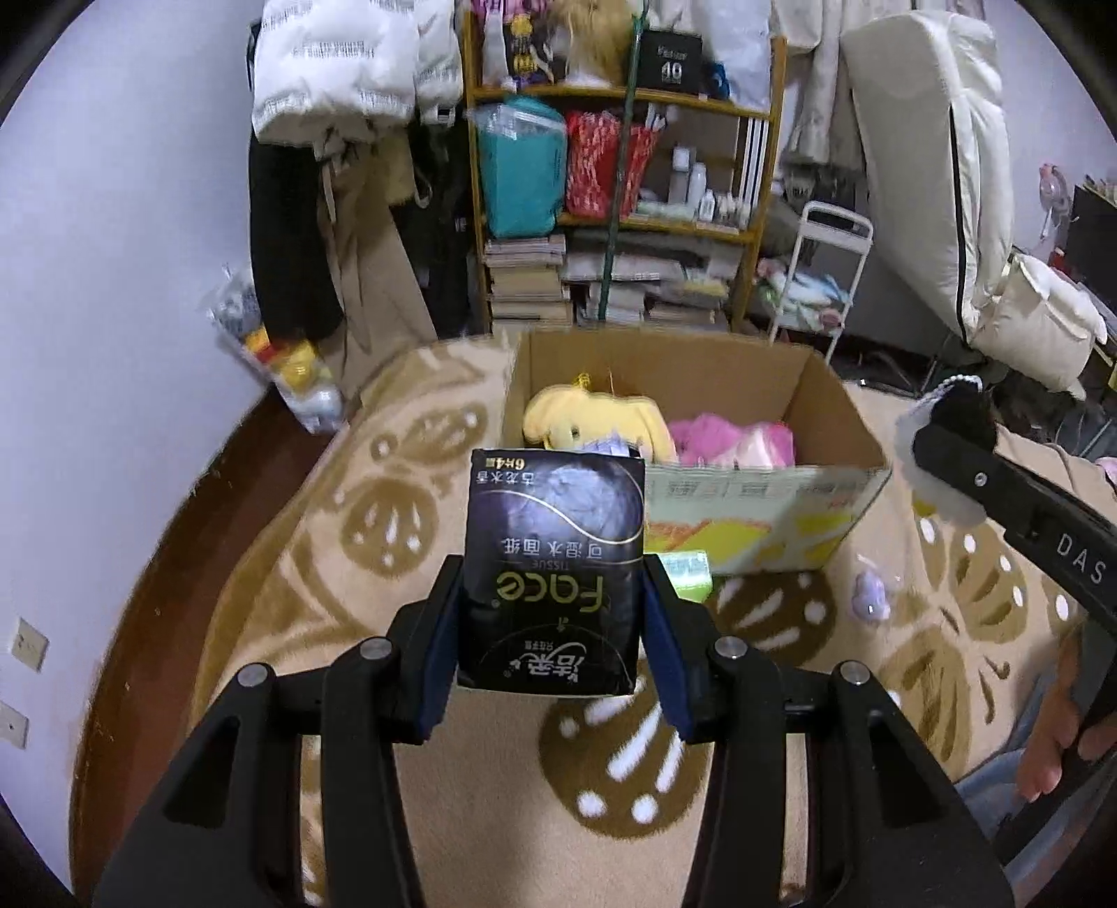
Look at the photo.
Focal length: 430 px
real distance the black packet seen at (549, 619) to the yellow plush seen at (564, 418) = 224 mm
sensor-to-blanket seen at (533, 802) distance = 188 mm
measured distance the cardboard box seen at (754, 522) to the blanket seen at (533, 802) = 212 mm
